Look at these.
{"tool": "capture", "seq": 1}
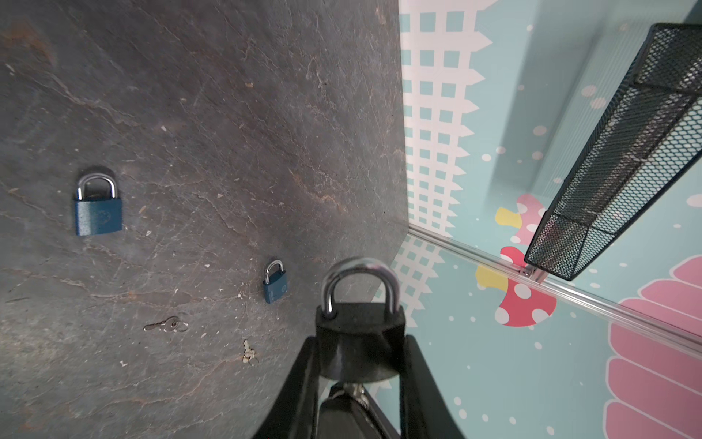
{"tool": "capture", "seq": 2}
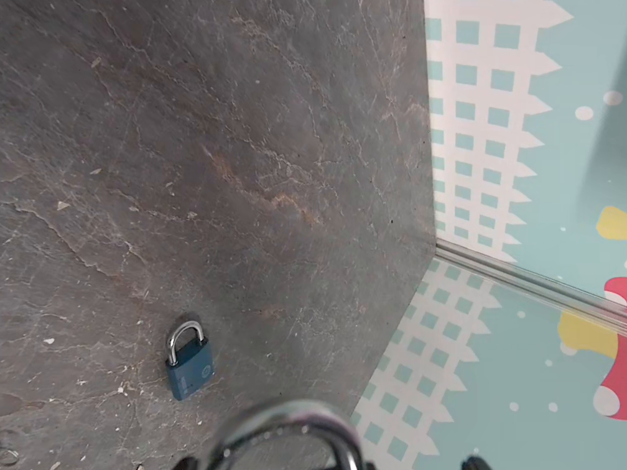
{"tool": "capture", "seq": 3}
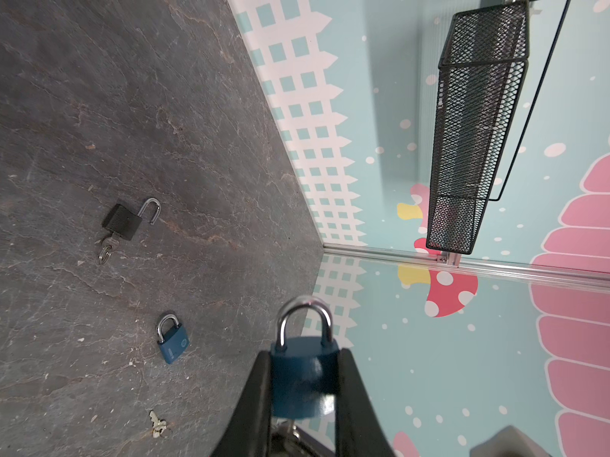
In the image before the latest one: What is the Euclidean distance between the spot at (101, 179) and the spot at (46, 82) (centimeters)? 5.4cm
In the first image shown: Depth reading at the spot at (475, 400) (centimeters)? 66.0cm
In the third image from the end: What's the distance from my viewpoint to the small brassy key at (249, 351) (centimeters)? 37.6cm
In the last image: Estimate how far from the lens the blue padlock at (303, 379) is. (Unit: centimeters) 8.3cm
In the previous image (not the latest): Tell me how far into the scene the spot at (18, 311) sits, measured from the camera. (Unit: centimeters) 22.8cm
